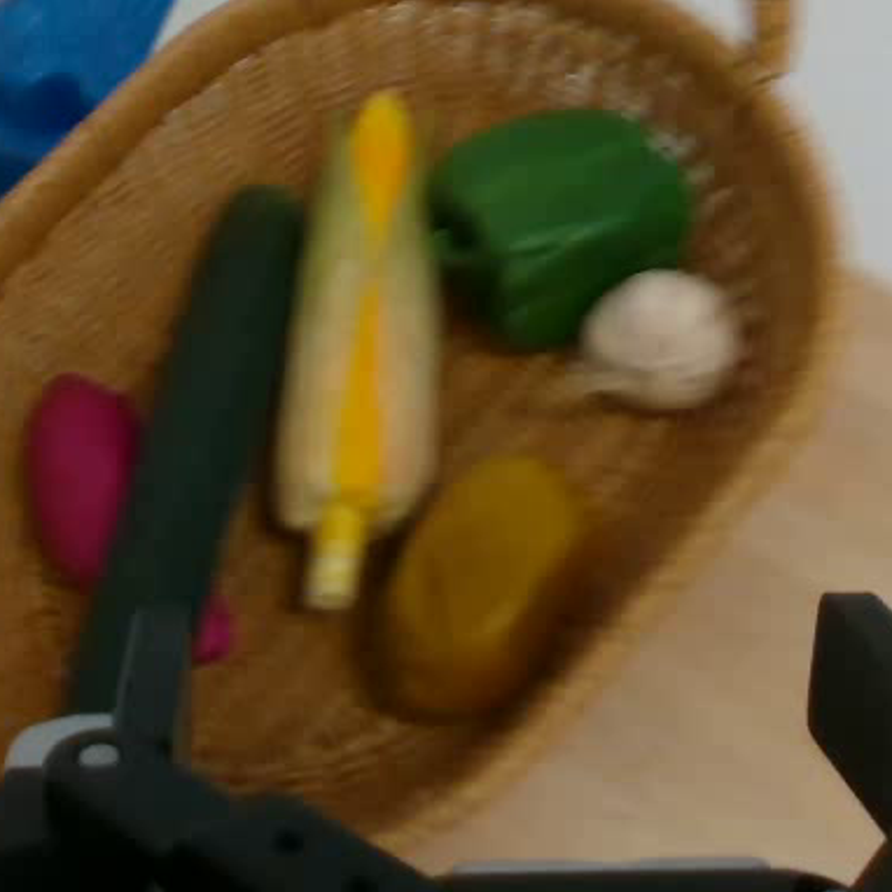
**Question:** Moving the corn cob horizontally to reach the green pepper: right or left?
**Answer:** Right.

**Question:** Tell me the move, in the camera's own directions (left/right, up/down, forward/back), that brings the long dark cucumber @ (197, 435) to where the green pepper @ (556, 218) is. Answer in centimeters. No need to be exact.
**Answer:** Right 12 centimeters / up 7 centimeters / forward 2 centimeters.

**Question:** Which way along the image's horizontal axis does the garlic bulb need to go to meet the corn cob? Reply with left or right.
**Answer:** Left.

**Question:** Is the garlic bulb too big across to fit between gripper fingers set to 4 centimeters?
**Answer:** Yes.

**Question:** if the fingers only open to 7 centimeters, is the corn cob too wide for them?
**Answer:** No.

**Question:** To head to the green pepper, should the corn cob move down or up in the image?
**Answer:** Up.

